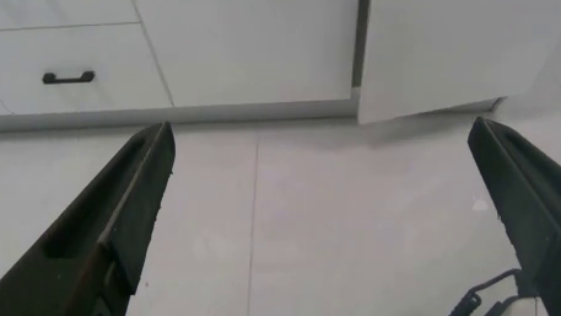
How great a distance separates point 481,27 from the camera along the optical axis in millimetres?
749

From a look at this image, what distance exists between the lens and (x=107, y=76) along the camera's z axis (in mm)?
841

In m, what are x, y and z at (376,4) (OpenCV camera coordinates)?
(0.171, -0.277, 0.713)

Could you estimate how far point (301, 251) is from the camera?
2.621 ft

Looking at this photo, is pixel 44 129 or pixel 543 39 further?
pixel 44 129

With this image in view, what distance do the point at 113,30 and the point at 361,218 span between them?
2.008 ft

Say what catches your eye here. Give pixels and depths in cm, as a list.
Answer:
- drawers (26,25): 74.7 cm

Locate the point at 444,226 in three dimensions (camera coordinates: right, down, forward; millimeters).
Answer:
(338, 143, 818)

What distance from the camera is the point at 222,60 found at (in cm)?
81.2

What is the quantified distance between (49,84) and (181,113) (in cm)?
28.3

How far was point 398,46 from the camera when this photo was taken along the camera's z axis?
78.4 centimetres

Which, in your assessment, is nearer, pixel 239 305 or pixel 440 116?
pixel 239 305

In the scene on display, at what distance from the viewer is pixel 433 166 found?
0.913 metres

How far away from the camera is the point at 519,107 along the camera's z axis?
1032 mm

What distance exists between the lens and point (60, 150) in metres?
0.993

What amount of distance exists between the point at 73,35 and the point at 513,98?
1.064 m

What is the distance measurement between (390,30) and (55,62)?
66.9 cm

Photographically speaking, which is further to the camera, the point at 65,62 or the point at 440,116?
the point at 440,116
